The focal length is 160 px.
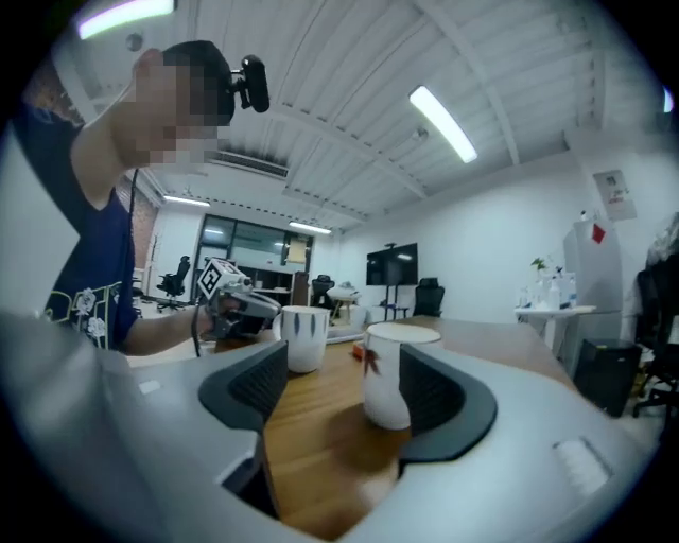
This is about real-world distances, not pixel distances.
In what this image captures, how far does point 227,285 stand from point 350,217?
4.004 metres

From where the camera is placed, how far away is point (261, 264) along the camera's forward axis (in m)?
1.961

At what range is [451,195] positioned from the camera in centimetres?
241.9

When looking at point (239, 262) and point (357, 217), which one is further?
point (357, 217)

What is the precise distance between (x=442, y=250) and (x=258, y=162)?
337.6cm

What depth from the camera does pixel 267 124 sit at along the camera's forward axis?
1.653m

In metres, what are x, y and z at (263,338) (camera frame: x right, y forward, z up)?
(-0.178, 0.323, -0.166)

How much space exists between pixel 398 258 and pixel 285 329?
283.1cm

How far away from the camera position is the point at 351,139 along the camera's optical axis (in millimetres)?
1903

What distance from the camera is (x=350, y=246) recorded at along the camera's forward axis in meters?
4.758

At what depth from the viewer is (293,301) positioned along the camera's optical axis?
2014 millimetres

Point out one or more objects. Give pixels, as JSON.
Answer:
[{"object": "red-leaf cup", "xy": [395, 371]}]

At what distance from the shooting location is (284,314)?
0.217 m

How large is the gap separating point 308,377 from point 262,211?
507.3cm

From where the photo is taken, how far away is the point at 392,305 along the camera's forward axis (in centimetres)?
291.0

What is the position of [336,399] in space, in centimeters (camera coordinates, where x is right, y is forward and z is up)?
(-0.6, 15.8, -16.0)

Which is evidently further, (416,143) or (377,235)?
(377,235)
